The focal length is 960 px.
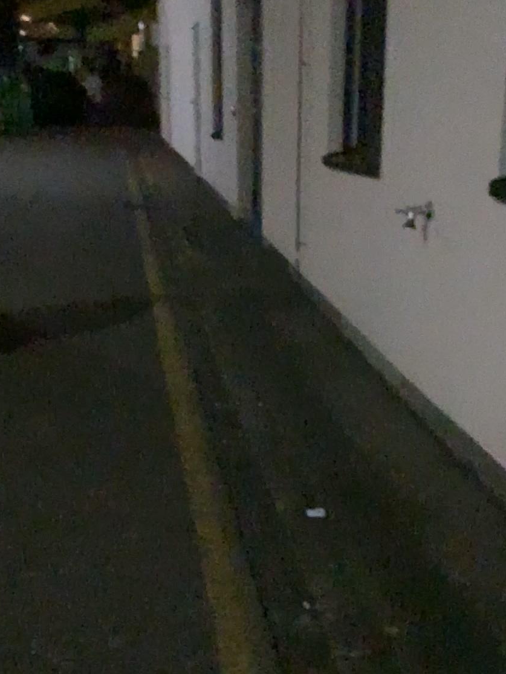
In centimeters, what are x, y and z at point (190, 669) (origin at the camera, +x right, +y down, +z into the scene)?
(-15, 82, 233)

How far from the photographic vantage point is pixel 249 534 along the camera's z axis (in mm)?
3059

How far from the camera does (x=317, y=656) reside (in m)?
2.39

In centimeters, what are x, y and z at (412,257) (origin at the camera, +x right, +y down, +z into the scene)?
(65, -32, 391)

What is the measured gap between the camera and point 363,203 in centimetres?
460

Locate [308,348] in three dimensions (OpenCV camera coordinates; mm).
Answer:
(286, 58, 4926)

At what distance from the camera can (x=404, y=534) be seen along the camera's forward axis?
9.78 ft

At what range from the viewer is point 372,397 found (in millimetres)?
4192

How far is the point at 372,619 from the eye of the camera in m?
2.51

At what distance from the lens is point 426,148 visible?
365 cm

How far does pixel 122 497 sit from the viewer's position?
129 inches

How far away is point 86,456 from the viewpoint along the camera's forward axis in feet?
11.9
